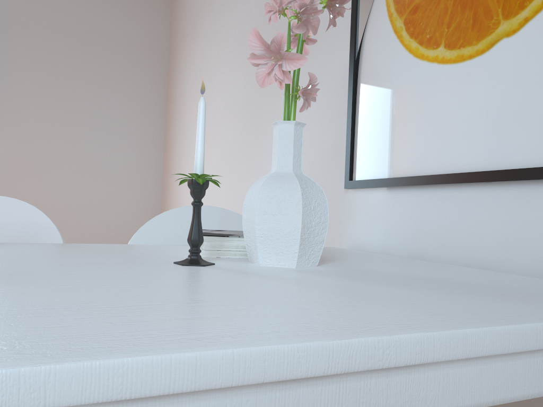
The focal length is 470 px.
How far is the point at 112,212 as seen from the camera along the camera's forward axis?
322 cm

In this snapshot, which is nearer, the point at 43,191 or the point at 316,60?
the point at 316,60

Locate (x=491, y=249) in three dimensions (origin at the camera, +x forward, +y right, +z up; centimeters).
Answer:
(88, 44, -10)

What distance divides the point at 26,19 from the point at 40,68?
31cm

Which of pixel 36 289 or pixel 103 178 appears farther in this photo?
pixel 103 178

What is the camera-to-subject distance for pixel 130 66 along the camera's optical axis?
10.8 feet

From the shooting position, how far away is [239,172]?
2.03 m

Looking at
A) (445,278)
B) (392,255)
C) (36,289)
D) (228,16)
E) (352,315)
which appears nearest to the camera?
(352,315)

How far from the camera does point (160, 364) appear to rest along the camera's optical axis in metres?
0.27

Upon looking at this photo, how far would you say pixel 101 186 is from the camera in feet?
10.5

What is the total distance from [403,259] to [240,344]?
754 millimetres

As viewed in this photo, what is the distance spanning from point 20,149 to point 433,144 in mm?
2740

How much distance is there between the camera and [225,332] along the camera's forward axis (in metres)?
0.33

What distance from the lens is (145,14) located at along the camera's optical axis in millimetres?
3324

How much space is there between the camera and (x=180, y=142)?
9.71ft

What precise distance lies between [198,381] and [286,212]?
0.47 meters

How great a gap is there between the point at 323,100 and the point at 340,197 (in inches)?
12.4

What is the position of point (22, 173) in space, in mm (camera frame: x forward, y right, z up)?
(2993, -1496, 161)

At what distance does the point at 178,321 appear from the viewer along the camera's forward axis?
1.18 ft

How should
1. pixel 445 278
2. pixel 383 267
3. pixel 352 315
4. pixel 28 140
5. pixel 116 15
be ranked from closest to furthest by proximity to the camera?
pixel 352 315, pixel 445 278, pixel 383 267, pixel 28 140, pixel 116 15

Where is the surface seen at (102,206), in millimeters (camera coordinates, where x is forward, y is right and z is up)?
(3192, -1051, -55)

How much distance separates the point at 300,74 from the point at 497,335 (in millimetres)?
1310

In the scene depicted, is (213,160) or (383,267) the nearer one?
(383,267)
